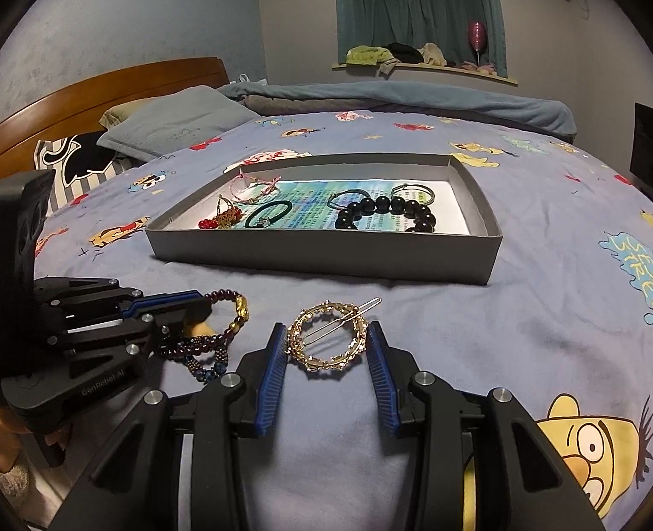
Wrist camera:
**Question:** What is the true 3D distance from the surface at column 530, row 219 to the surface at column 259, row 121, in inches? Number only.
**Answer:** 38.3

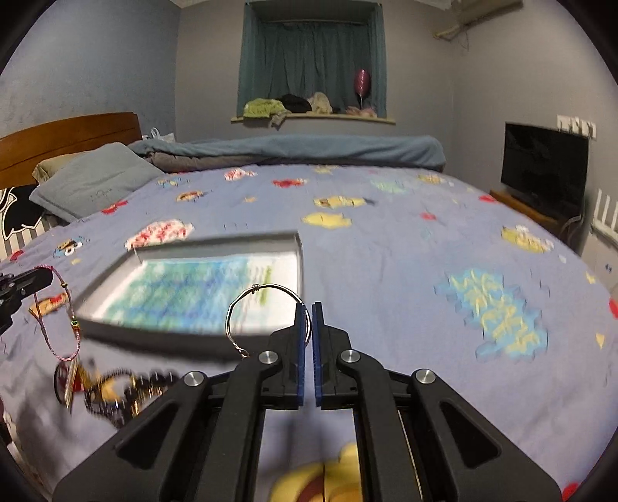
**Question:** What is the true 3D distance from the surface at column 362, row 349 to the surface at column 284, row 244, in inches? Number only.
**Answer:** 7.7

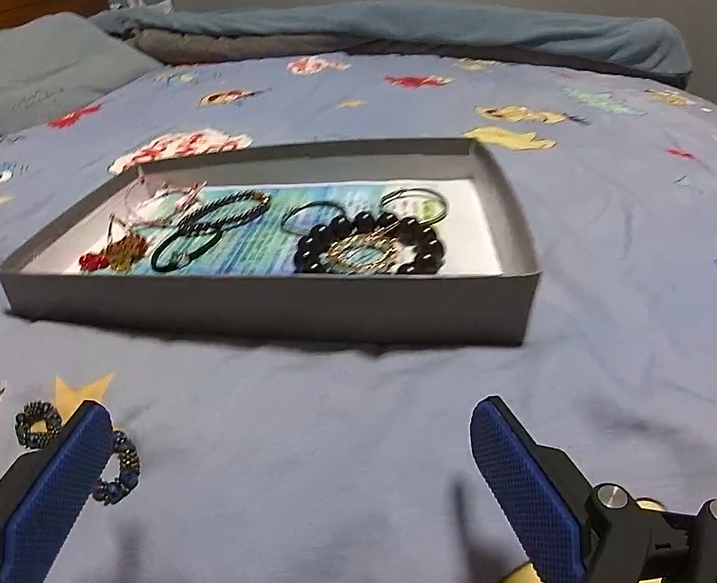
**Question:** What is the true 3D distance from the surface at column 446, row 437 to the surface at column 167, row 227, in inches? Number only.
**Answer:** 9.9

